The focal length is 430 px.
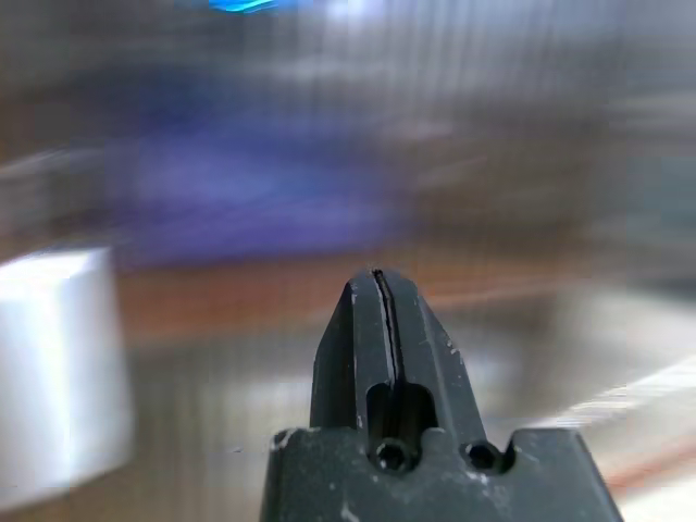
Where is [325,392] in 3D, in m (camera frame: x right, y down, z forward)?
(-0.004, 0.022, 0.073)

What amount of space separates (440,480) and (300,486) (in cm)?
1.8

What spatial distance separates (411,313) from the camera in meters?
0.08

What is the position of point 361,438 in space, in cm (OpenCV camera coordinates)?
(0.2, 2.5, 6.1)

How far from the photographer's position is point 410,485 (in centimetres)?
5.5

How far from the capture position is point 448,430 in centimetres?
6.1

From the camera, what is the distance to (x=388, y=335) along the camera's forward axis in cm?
7.9

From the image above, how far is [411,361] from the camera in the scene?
73 mm

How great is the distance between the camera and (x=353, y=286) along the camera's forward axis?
0.302 ft

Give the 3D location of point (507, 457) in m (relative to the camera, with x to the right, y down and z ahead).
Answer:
(0.022, 0.027, 0.060)

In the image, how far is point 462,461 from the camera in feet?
0.19

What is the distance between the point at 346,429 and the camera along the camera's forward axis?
0.206 ft

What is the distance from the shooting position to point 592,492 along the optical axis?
5.4cm

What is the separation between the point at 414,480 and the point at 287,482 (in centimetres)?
1.6
